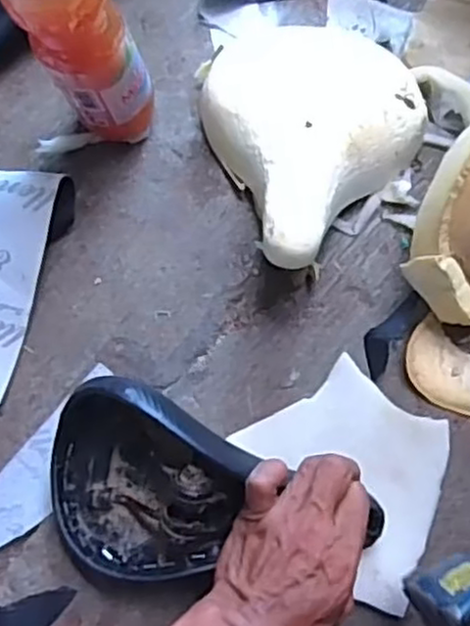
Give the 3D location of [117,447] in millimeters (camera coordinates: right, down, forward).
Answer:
(-87, 100, 542)

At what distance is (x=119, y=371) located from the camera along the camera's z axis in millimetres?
575

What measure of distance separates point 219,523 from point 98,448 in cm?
11.1

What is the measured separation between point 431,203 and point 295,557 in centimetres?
26.8

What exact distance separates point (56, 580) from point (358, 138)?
1.330 feet

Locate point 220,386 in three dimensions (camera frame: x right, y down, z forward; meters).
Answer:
(-0.011, 0.058, 0.570)

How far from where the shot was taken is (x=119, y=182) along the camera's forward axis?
23.91 inches

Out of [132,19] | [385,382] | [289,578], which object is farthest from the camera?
[132,19]

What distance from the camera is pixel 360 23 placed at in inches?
24.38

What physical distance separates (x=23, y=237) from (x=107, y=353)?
4.45 inches

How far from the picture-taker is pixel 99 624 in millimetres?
539

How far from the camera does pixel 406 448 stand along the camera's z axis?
54.6 cm

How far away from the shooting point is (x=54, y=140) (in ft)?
1.968

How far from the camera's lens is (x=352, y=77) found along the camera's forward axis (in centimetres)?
56.3

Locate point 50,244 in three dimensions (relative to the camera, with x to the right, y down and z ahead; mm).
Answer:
(-150, -57, 590)

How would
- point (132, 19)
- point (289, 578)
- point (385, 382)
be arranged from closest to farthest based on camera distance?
point (289, 578), point (385, 382), point (132, 19)

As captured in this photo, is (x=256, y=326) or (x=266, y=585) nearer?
(x=266, y=585)

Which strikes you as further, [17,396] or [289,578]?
[17,396]

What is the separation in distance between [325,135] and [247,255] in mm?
116

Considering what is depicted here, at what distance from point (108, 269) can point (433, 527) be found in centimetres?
32.4

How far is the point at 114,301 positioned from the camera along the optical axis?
584 mm

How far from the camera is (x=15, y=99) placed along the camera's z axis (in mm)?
625

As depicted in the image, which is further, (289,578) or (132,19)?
(132,19)
